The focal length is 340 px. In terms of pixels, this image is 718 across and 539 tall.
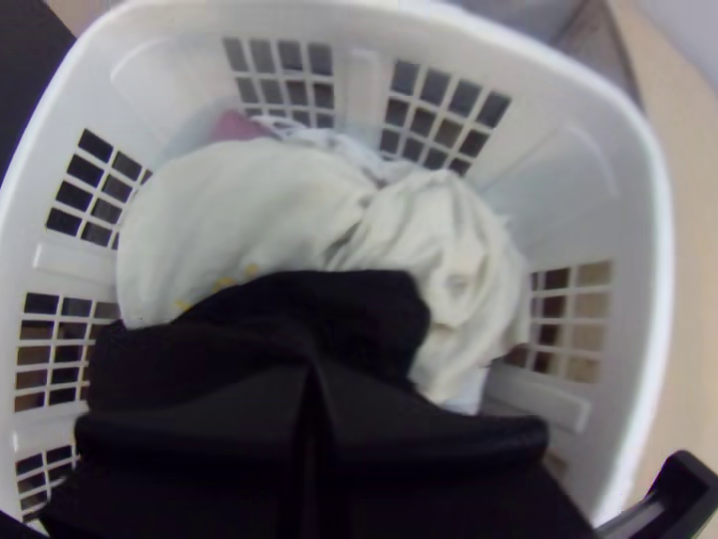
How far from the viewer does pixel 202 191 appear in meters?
0.182

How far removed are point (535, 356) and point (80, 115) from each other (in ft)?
1.255

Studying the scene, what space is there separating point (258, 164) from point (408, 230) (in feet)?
0.301

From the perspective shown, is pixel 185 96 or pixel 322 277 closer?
pixel 322 277

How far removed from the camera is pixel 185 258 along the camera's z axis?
0.593 ft

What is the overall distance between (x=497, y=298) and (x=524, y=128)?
4.66 inches

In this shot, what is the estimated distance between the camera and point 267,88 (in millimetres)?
233

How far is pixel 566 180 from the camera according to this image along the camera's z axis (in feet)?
0.712

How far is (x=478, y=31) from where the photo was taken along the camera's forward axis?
15.1cm

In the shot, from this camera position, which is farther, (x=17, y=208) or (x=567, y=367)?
(x=567, y=367)

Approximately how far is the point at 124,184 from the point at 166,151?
0.053 m

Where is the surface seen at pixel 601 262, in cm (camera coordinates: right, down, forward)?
(16.9, -0.6, 19.4)

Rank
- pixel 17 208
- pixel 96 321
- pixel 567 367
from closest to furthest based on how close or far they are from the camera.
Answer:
pixel 17 208 → pixel 567 367 → pixel 96 321

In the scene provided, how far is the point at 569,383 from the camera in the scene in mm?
195

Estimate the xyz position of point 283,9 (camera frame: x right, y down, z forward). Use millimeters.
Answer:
(-38, -156, 159)

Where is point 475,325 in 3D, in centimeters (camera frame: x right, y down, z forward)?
(7.4, 3.5, 20.7)

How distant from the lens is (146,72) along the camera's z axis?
0.638ft

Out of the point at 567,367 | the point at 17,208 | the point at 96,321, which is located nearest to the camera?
the point at 17,208

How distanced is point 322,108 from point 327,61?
53mm

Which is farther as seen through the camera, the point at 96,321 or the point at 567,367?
the point at 96,321

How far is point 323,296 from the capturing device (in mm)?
152

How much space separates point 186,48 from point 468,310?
0.873 ft

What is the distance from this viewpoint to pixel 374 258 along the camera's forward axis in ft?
0.609
